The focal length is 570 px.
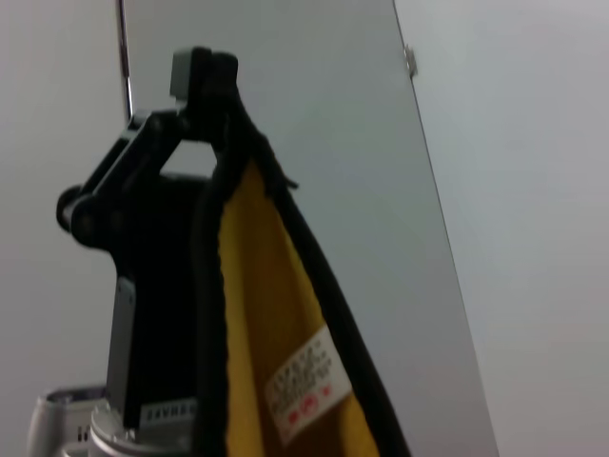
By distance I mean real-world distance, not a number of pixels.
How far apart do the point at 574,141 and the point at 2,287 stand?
2.028ft

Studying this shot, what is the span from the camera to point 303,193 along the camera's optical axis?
0.73m

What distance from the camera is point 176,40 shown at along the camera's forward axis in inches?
29.52

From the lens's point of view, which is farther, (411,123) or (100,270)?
(411,123)

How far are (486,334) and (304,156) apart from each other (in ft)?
1.07

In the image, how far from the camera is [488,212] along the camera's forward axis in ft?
2.36

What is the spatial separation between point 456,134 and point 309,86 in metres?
0.21

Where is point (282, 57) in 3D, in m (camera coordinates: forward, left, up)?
(0.782, 0.039, 0.234)

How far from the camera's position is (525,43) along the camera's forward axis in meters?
0.65

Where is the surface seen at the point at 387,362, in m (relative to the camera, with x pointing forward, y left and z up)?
(0.689, -0.092, -0.158)

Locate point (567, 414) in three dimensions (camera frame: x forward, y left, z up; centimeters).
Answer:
(63.1, -27.8, -20.0)

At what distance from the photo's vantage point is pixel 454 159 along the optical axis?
77.4 cm

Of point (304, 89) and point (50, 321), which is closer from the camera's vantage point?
point (50, 321)

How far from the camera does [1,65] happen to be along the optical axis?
688mm

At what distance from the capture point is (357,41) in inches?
32.45

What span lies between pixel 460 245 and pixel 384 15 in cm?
35.6

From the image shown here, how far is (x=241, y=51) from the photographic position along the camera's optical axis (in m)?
0.77

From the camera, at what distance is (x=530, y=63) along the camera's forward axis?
0.65 metres

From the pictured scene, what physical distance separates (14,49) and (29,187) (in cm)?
18.0

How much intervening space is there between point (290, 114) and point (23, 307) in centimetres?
39.0

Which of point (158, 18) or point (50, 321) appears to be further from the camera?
point (158, 18)
